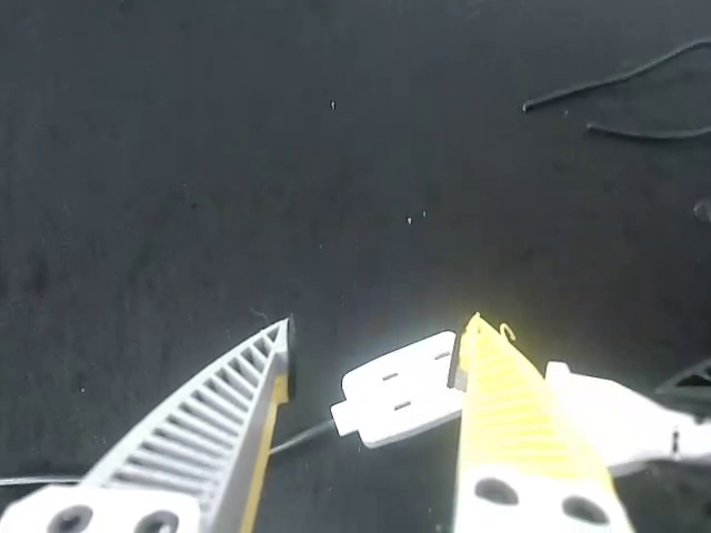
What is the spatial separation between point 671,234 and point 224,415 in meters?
0.236

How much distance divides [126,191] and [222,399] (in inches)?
7.47

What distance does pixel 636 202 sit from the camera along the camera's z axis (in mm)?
252

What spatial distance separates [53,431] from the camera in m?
0.195

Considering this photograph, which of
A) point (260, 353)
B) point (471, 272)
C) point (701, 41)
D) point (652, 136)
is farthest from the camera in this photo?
point (701, 41)

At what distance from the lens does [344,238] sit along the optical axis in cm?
24.2

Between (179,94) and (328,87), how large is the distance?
0.086 m

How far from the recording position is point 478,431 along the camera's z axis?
0.085 m

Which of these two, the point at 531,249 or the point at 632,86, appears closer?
the point at 531,249

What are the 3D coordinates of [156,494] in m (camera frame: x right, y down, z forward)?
(-0.026, 0.033, 0.071)

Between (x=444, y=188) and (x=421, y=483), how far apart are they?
0.140 metres

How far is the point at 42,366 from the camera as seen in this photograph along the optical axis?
0.680 feet

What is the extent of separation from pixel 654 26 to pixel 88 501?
38.7 cm

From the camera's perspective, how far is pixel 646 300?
0.225 m

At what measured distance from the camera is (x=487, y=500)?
0.245ft

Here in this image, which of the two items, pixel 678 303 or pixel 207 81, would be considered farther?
pixel 207 81

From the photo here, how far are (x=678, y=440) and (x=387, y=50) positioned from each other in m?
0.272

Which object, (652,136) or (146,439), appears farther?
(652,136)

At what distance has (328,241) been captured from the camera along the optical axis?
24.1cm

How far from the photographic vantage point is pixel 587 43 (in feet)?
1.027

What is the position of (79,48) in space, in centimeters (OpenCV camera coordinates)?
(-16.2, -12.9, 31.2)

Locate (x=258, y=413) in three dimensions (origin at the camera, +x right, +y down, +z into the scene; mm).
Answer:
(-16, 29, 95)

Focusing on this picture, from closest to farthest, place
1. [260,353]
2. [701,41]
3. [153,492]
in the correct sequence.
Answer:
[153,492]
[260,353]
[701,41]
